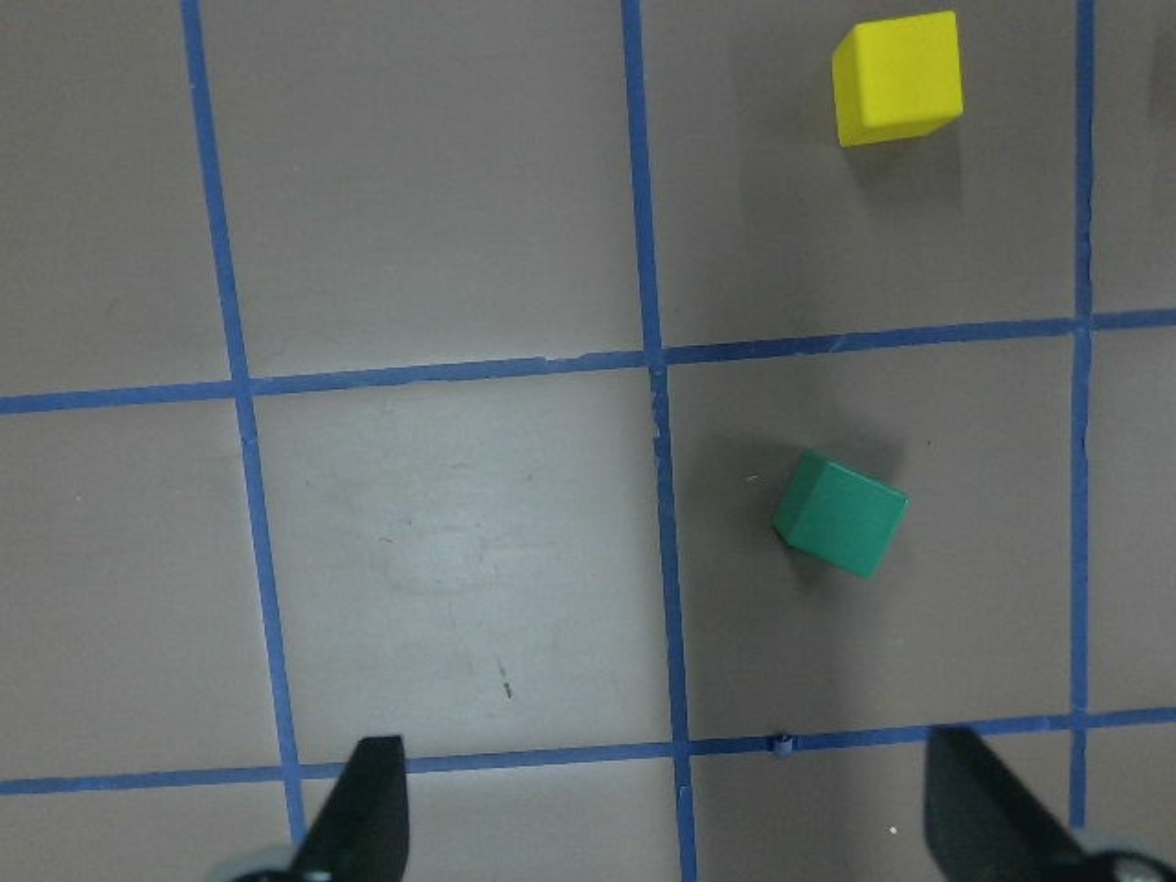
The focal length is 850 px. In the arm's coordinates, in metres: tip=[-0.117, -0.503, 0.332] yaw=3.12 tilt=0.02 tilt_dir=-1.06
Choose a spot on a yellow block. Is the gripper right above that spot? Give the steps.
Yellow block: at (895, 65)
Going straight down, the gripper lands at: (624, 486)
Offset right in the image ≈ 0.136 m
Offset up in the image ≈ 0.215 m
Image right, in the arm's axes = (cos(yaw), sin(yaw)) = (cos(3.12), sin(3.12)) = (-1.000, 0.022)
Image up, in the arm's axes = (-sin(yaw), cos(yaw)) = (-0.022, -1.000)
Move = offset right × image right + offset up × image up = 0.136 × (-1.000, 0.022) + 0.215 × (-0.022, -1.000) = (-0.141, -0.212) m
Target = tip + move = (-0.117, -0.503) + (-0.141, -0.212) = (-0.258, -0.715) m
Length of the move = √((-0.141)² + (-0.212)²) = 0.255 m
Lined up (within 0.02 m)? 0.255 ≥ 0.02, so no
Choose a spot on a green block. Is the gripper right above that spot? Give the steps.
Green block: at (838, 515)
Going straight down, the gripper lands at: (624, 486)
Offset right in the image ≈ 0.111 m
Offset up in the image ≈ -0.010 m
Image right, in the arm's axes = (cos(yaw), sin(yaw)) = (cos(3.12), sin(3.12)) = (-1.000, 0.022)
Image up, in the arm's axes = (-sin(yaw), cos(yaw)) = (-0.022, -1.000)
Move = offset right × image right + offset up × image up = 0.111 × (-1.000, 0.022) + (-0.010) × (-0.022, -1.000) = (-0.111, 0.012) m
Target = tip + move = (-0.117, -0.503) + (-0.111, 0.012) = (-0.228, -0.491) m
Length of the move = √((-0.111)² + 0.012²) = 0.112 m
Lined up (within 0.02 m)? 0.112 ≥ 0.02, so no
